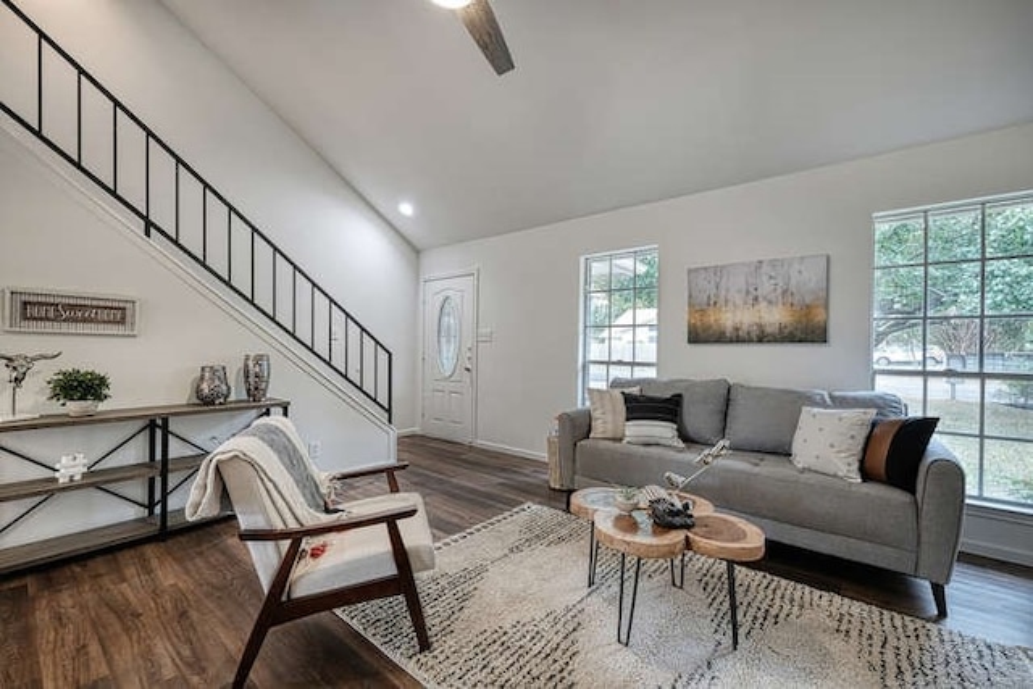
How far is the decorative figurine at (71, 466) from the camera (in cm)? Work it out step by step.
Edges: (56, 468), (87, 468)
Physical size ≈ 18.9 cm
Size in the image = 87 - 56 = 31 px
Focal length ≈ 450 px
Distance from the camera = focal length * physical size / size in the image = 450 * 18.9 / 31 = 274.4 cm
